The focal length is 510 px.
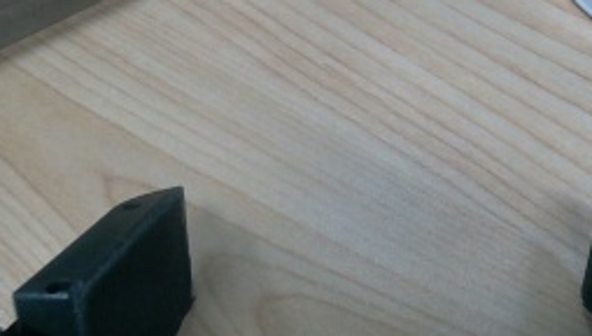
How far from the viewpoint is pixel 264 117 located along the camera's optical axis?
0.405 feet

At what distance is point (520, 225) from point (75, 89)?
0.111 metres

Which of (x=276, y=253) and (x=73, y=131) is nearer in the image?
(x=276, y=253)

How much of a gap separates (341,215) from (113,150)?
5.6 cm

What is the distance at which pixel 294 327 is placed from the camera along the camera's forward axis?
97 mm

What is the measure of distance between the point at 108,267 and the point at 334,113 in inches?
2.80

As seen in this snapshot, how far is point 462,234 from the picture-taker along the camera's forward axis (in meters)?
0.104

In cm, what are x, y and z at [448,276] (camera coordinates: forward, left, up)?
(10.0, -3.1, -2.2)

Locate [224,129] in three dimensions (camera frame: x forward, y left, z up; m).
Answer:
(0.123, 0.017, 0.009)

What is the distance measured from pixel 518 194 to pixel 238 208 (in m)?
0.061

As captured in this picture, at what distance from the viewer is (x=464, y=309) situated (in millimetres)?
96

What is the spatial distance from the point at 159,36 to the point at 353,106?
0.056 meters

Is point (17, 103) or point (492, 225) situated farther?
point (17, 103)

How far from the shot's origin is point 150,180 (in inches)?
4.60

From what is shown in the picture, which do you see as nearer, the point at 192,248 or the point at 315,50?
the point at 192,248

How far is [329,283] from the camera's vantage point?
10.1 centimetres

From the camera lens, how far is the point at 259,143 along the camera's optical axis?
0.120 metres

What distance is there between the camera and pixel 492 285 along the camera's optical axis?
9.8cm

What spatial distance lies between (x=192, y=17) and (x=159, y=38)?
1.1 centimetres

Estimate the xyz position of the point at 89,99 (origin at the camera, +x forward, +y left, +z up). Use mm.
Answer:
(130, 51, 17)

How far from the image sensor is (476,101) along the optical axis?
0.121 m
